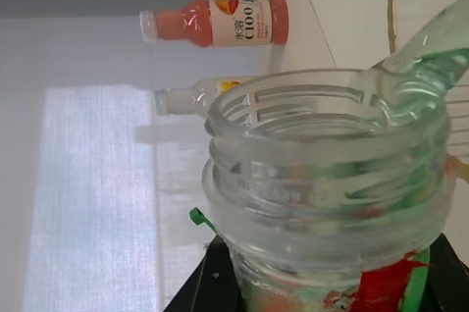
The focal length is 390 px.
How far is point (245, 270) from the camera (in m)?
0.06
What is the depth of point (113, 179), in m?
0.83
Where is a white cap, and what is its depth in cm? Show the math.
Pixel: (171, 101)
Endpoints: (155, 103), (195, 100)
Apparent span = sqrt((195 - 155)^2 + (103 - 100)^2) = 40 px
Actual span: about 5.7 cm
Depth = focal length * actual span / apparent span = 390 * 5.7 / 40 = 55.6 cm
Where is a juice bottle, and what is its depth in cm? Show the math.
Pixel: (215, 23)
Endpoints: (141, 24), (287, 21)
Apparent span = sqrt((287 - 141)^2 + (24 - 21)^2) = 146 px
Actual span: about 19.6 cm
Depth = focal length * actual span / apparent span = 390 * 19.6 / 146 = 52.4 cm
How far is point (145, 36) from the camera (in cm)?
52.2
